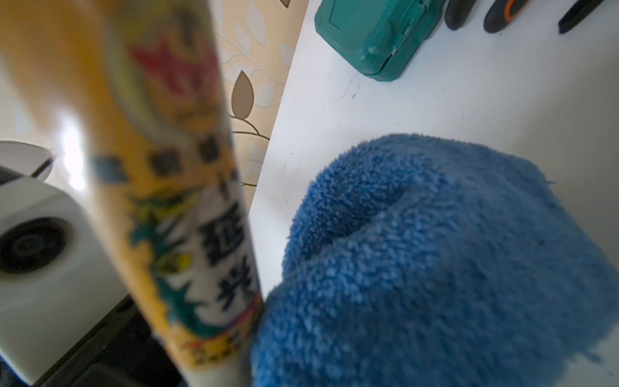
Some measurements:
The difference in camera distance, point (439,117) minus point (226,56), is -37.0 cm.
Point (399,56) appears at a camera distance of 21.7 cm.
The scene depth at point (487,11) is 16.9 cm.
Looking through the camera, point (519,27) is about 14.9 cm away.
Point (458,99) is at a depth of 17.6 cm.
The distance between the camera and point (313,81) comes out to 40.9 cm.
